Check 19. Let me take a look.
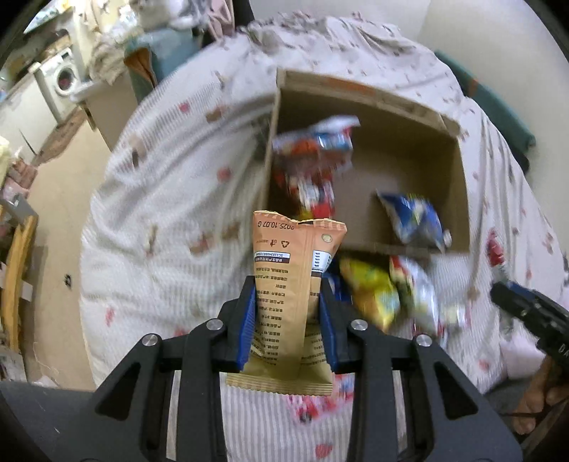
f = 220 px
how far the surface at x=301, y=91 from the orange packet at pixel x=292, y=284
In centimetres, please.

23.4 centimeters

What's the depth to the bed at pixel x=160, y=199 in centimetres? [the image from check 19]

29.2 centimeters

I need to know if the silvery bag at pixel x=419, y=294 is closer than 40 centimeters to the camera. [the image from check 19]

Yes

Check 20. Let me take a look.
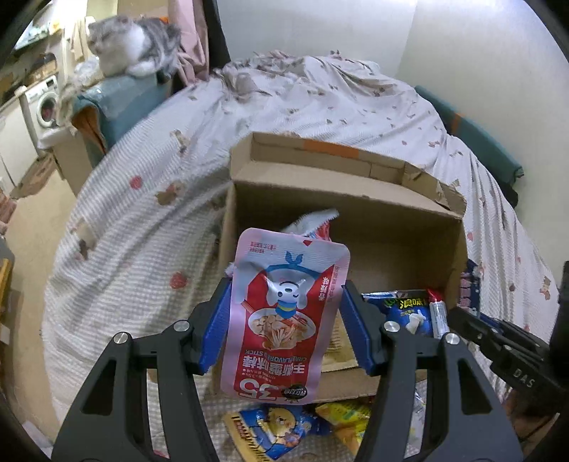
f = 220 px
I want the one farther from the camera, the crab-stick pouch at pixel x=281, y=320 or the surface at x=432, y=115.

The surface at x=432, y=115

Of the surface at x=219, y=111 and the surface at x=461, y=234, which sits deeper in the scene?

The surface at x=219, y=111

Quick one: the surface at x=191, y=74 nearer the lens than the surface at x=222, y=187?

No

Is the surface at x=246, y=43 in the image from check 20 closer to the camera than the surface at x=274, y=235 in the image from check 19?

No

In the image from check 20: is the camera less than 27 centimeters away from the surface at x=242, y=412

Yes

